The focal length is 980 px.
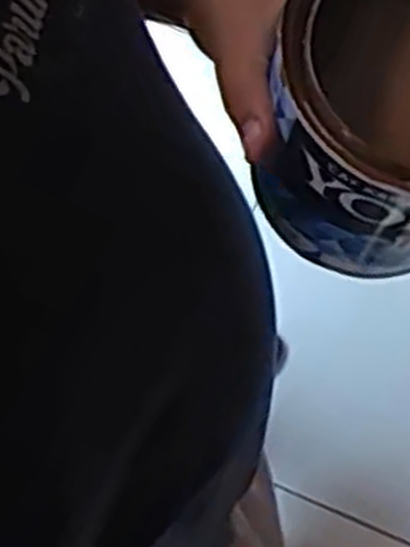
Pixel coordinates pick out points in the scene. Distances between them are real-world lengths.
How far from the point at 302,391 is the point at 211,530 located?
116.9 cm

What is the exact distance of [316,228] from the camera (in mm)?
384

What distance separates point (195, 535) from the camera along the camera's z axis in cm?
48.5

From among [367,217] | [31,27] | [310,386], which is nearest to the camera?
[31,27]

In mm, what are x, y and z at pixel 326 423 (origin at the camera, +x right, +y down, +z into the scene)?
(199, 243, 1628)

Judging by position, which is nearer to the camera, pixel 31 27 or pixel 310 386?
pixel 31 27

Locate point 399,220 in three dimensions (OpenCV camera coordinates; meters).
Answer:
(0.067, -0.018, 0.336)

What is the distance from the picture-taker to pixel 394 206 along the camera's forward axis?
322 millimetres

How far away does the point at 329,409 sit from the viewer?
5.363 feet

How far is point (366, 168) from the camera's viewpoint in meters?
0.314

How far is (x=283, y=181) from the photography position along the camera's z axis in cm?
36.3

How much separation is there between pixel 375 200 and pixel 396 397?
1317mm

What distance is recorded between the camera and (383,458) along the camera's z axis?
1573 millimetres

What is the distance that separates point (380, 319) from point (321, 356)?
0.119m

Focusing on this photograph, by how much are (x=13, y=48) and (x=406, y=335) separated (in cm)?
139.9

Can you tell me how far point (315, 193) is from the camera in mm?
350

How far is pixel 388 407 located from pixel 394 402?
0.51 inches

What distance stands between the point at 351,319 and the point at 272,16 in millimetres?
1353

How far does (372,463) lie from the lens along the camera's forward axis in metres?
1.575

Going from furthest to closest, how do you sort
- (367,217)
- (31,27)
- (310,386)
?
(310,386), (367,217), (31,27)

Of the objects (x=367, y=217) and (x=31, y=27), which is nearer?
(x=31, y=27)

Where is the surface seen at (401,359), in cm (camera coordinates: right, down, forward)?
(32.2, 14.1, 161.3)
